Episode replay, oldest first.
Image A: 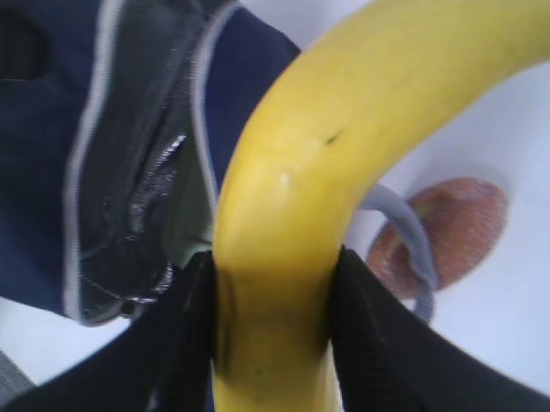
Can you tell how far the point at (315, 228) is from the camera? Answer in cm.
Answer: Depth: 10.0 cm.
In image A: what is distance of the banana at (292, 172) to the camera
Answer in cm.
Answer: I'd estimate 9.7 cm.
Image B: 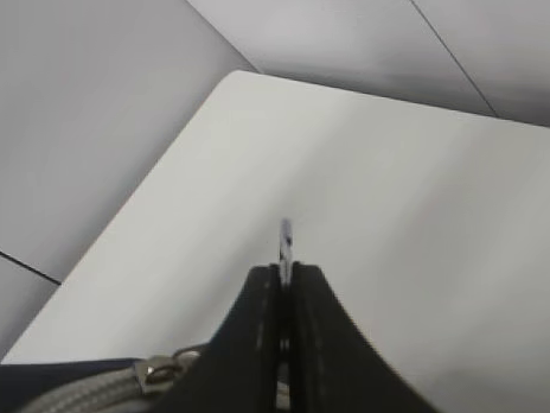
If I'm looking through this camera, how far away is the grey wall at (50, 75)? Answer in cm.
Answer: Estimated at 68.4 cm.
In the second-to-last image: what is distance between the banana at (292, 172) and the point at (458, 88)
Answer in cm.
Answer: 4.2 cm or so.
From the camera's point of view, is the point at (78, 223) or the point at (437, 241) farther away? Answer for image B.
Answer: It's the point at (78, 223).
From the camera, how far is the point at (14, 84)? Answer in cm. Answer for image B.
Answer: It's roughly 66.8 cm from the lens.
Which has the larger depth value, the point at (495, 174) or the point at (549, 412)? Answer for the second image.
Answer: My answer is the point at (495, 174).
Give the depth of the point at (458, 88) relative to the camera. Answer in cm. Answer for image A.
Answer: I'd estimate 9.6 cm.
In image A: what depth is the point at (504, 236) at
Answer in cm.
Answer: That's 32.2 cm.
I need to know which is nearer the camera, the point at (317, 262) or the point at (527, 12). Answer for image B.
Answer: It's the point at (527, 12).
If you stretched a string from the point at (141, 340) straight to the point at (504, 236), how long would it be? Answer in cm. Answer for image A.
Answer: Approximately 31.6 cm.
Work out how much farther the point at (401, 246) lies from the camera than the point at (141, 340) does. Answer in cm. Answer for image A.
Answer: Roughly 21.4 cm farther from the camera.
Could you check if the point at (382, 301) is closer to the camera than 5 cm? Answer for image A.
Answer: no
